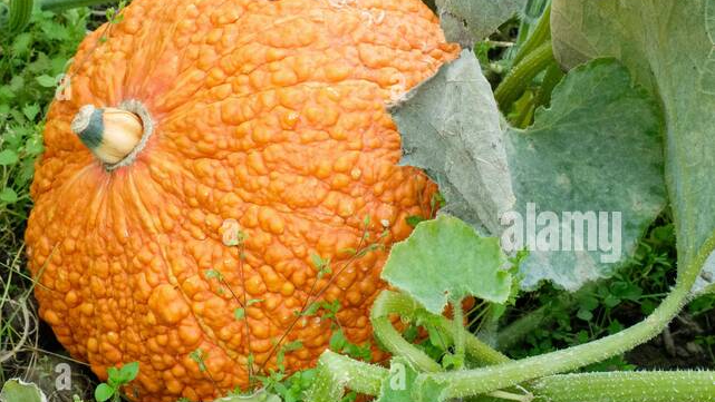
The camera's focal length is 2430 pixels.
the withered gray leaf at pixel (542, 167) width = 15 centimetres
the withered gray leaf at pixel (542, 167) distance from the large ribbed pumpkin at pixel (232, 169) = 17 centimetres
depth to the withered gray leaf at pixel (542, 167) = 131 centimetres
